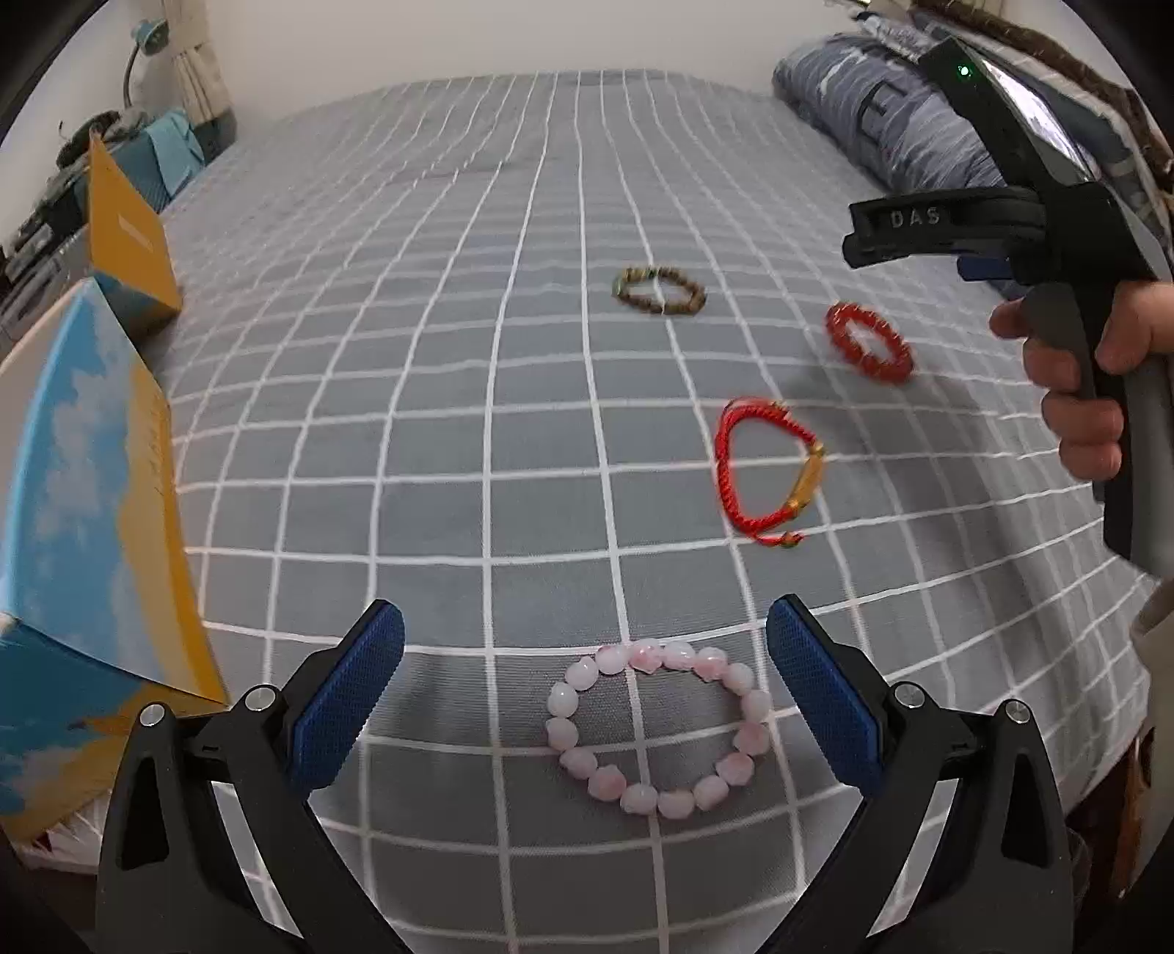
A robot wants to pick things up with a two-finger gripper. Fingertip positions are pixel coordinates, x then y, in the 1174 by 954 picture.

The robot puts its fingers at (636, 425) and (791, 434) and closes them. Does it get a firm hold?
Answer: No

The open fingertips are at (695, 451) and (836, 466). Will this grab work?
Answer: Yes

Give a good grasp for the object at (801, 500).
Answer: [[690, 454], [839, 464]]

